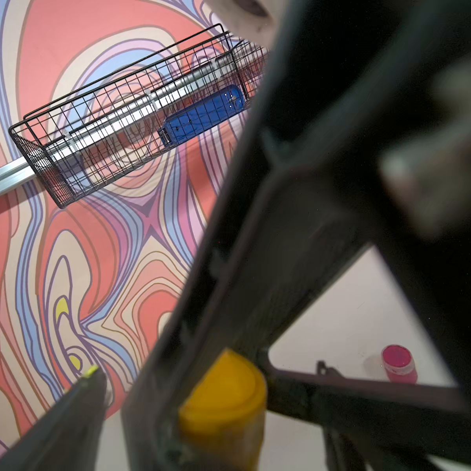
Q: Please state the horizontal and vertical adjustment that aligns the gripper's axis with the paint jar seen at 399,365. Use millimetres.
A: The gripper should go 232 millimetres right and 193 millimetres down.
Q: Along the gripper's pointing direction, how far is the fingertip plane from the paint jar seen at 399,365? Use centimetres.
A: 15.4 centimetres.
